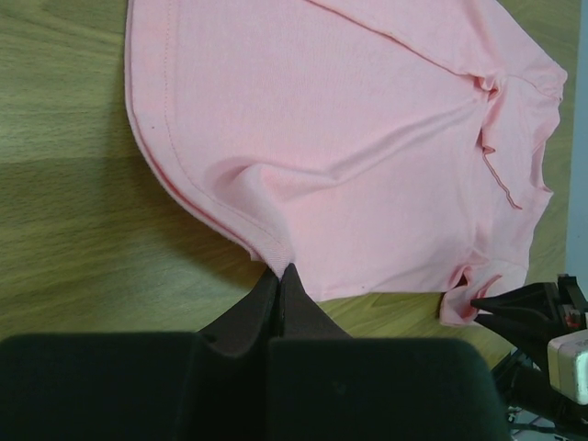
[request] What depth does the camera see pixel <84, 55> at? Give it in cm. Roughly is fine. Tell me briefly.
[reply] 16 cm, roughly.
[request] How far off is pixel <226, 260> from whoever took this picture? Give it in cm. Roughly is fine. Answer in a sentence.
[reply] The camera is 22 cm from pixel <226, 260>.
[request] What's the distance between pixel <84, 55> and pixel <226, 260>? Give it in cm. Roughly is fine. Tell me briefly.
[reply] Just about 13 cm.
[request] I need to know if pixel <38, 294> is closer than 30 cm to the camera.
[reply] yes
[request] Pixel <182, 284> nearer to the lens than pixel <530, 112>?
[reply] yes
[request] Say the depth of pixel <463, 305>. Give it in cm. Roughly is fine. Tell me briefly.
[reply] 41 cm.
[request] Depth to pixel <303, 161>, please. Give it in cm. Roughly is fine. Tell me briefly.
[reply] About 25 cm from the camera.
